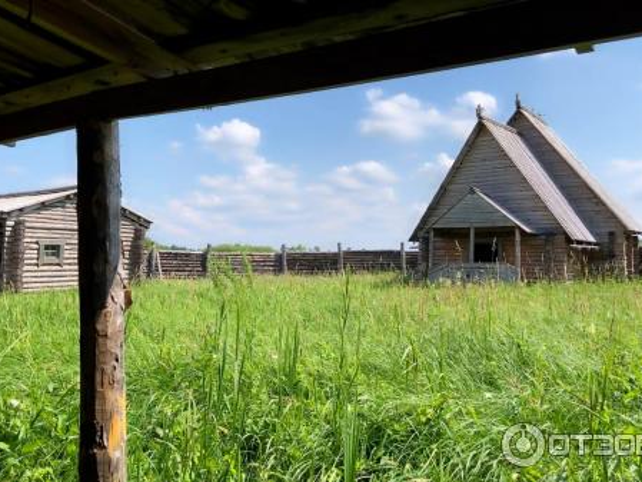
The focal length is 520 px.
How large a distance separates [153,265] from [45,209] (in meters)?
7.72

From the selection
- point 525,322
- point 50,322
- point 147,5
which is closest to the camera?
point 147,5

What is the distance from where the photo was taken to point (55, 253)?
21.2m

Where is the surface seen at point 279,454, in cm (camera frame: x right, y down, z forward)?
(-23, 118, 288)

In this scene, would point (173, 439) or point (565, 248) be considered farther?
point (565, 248)

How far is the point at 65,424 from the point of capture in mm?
2961

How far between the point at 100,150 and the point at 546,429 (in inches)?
108

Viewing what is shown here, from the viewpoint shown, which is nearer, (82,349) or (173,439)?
(82,349)

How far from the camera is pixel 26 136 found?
2.55m

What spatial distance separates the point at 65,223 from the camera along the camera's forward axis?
2178 centimetres

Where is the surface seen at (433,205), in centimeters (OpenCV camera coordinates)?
(461, -146, 2188)

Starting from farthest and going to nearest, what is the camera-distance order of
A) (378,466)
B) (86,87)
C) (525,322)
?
(525,322), (378,466), (86,87)

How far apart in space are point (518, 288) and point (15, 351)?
401 inches

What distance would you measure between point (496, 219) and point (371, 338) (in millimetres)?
14588

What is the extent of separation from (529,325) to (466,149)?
16133 mm

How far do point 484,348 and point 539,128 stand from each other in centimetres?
2184

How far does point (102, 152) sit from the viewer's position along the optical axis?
227 centimetres

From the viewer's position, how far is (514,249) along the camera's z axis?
791 inches

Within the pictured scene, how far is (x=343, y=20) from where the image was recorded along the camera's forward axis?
5.49ft

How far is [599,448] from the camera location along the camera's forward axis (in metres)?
2.70

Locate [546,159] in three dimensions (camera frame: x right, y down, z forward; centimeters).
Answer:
(968, -350, 2327)

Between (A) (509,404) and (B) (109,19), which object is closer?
(B) (109,19)

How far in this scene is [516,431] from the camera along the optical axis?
294 centimetres
